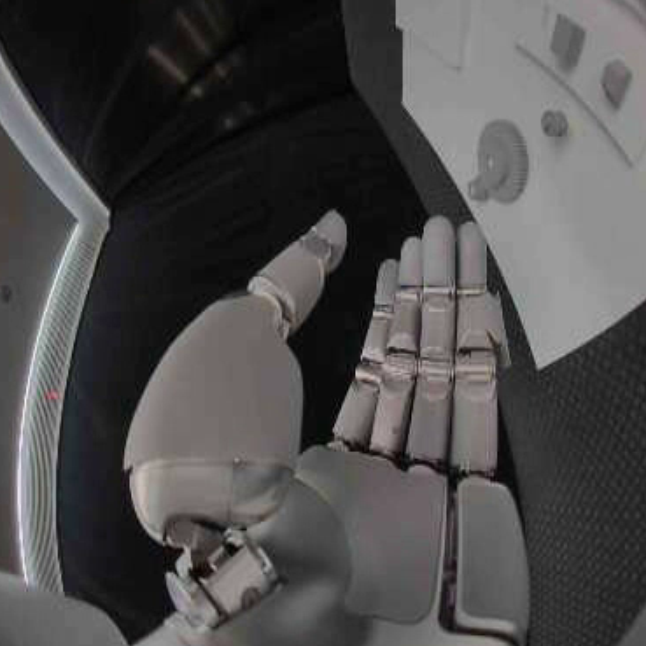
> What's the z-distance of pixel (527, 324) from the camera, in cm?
17.3 centimetres or so.
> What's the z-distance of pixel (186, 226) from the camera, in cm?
115.3 centimetres or so.
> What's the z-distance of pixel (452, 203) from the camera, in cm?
27.6 centimetres or so.
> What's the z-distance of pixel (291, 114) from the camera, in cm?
127.3 centimetres or so.
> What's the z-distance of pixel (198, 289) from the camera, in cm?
97.8 centimetres or so.
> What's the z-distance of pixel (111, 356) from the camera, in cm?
101.9 centimetres or so.
